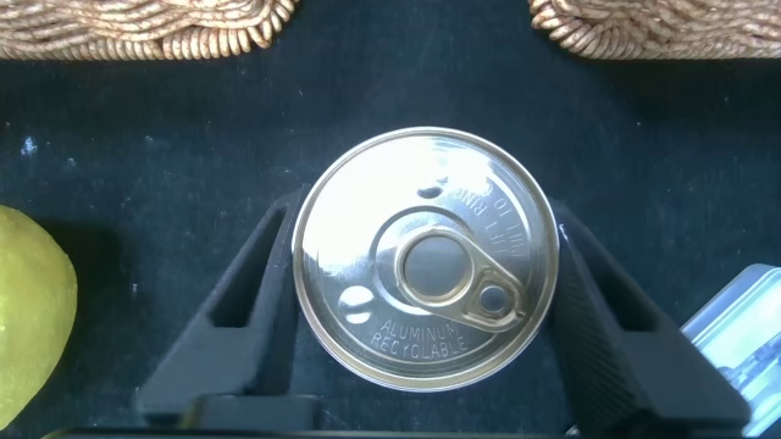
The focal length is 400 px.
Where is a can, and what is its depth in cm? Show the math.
Pixel: (426, 259)
Edges: (293, 259), (558, 259)
Apparent size = 558 − 293 = 265 px
Real size ≈ 6.9 cm
Distance from the camera = focal length × real size ÷ apparent size = 400 × 6.9 ÷ 265 = 10.4 cm
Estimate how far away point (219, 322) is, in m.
0.09
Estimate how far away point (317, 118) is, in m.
0.13
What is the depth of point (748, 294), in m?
0.13
